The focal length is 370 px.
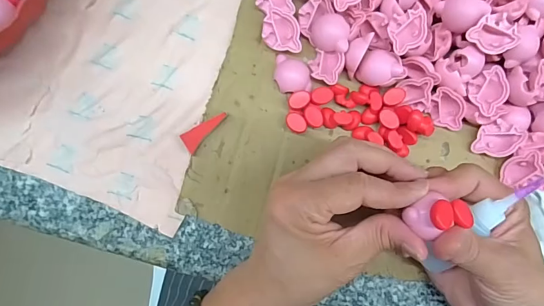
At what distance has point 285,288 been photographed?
0.216m

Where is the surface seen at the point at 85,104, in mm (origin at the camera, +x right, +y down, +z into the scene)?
(-145, -38, 297)

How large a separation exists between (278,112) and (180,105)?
0.254ft

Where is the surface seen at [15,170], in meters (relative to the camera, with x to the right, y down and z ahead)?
(-0.193, 0.013, 0.292)

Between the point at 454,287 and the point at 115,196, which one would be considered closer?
the point at 454,287

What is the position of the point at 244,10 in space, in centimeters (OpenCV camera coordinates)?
(-2.2, -11.7, 30.3)

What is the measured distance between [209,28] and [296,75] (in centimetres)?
8.4

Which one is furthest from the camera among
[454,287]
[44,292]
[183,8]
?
[44,292]

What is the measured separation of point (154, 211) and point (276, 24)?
170 millimetres

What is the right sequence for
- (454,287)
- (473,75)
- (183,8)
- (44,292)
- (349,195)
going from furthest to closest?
(44,292), (183,8), (473,75), (454,287), (349,195)

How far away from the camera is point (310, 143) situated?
0.289m

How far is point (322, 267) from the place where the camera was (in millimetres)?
209

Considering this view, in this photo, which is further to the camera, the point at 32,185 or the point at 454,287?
the point at 32,185

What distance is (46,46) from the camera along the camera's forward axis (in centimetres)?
30.2

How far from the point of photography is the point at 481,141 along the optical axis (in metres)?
0.282

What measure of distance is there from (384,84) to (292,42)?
78 mm

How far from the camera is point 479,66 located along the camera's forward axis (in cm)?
27.1

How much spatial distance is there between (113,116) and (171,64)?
0.198ft

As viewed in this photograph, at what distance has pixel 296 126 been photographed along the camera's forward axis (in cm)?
27.7

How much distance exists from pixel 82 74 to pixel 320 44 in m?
0.189

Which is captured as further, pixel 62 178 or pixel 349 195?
pixel 62 178

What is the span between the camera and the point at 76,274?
132.6cm

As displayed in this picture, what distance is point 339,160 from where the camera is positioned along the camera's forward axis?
0.720ft
